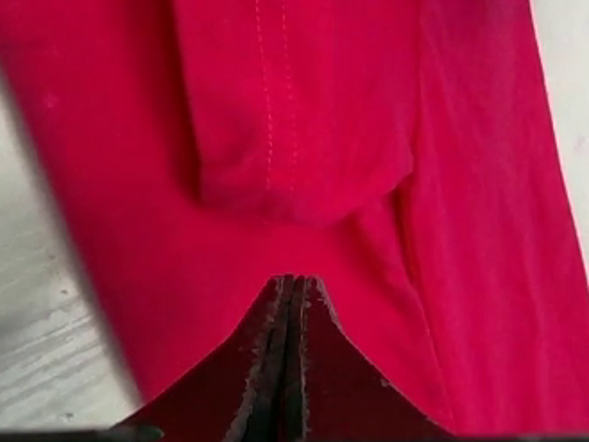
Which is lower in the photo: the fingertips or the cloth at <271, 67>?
The fingertips
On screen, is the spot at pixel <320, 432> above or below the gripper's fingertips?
Below
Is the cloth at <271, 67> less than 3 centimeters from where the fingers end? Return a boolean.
False
